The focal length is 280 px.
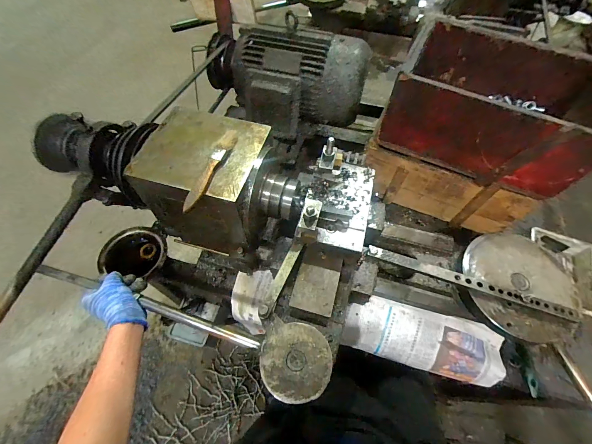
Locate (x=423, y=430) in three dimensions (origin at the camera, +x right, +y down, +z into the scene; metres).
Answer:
(0.224, 0.367, 0.497)

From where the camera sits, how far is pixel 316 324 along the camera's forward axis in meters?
0.449

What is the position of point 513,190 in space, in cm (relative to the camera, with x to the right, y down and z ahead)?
(43.0, -6.3, 55.6)

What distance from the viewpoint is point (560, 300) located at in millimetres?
478

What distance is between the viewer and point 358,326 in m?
0.567

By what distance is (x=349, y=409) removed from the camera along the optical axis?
54.0 cm

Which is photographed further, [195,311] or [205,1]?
[205,1]

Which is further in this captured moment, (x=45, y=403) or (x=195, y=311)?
(x=45, y=403)

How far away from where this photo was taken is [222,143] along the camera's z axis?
16.35 inches

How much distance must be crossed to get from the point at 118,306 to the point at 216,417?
2.977 ft

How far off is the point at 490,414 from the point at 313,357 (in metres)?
1.187

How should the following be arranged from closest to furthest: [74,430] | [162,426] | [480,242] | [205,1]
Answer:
[74,430] < [480,242] < [205,1] < [162,426]

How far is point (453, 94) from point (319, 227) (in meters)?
0.320

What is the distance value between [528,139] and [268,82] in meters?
0.488

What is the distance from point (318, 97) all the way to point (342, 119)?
7.7 cm

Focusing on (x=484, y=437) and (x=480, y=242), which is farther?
(x=484, y=437)

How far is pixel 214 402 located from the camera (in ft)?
3.675

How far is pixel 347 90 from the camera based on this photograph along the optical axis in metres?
0.613

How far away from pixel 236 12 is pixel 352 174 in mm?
655

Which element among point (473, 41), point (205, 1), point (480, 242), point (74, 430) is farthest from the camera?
point (205, 1)

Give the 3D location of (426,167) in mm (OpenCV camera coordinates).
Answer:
(281, -118, 602)

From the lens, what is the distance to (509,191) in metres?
0.569

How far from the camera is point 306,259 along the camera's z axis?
483 mm
